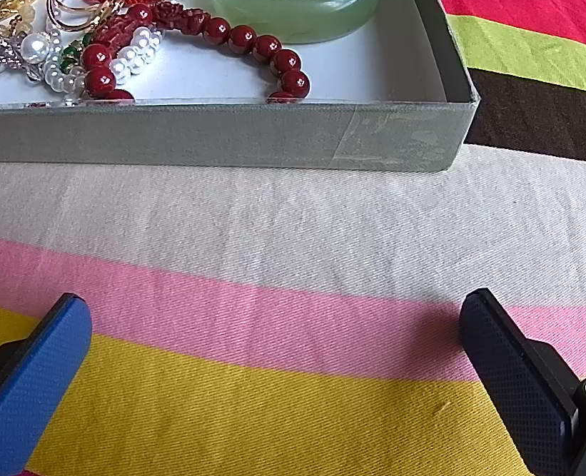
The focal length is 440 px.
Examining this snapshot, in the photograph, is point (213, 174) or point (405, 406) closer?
point (405, 406)

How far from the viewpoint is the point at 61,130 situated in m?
0.126

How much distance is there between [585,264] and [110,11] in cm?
21.7

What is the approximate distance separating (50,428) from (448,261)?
12.5cm

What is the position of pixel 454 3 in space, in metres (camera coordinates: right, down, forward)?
(0.087, -0.120, 0.196)

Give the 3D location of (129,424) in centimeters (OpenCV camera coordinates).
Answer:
(-4.2, 5.1, 10.4)

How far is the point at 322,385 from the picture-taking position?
11.1 centimetres

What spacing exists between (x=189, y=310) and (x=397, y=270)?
6.0 cm

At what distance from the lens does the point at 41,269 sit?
0.123 meters

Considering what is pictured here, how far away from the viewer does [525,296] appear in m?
0.122

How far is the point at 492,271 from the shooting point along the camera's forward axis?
126mm

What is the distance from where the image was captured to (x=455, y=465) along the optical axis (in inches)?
3.95

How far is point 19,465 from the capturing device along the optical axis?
0.067m

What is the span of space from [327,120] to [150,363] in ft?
0.273

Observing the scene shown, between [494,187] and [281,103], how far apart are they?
0.079 m

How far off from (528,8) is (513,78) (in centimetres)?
7.7

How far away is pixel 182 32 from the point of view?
0.530ft

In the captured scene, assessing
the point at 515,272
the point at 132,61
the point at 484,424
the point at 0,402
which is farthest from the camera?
the point at 132,61

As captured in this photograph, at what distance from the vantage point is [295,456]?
0.336 ft

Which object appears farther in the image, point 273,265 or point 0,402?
point 273,265

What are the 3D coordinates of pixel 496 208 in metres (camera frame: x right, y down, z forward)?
(0.068, -0.008, 0.136)

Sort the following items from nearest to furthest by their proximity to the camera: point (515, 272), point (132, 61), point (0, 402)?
point (0, 402)
point (515, 272)
point (132, 61)
